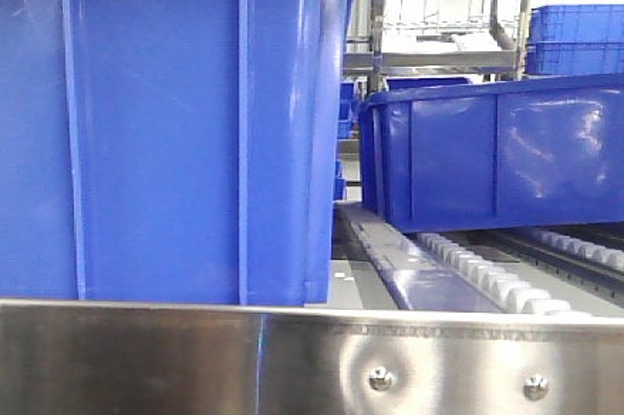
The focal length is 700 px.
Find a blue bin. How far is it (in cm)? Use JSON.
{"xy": [572, 148], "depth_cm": 80.2}
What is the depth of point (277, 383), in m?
0.271
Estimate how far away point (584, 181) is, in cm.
80.8
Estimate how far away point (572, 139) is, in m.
0.800
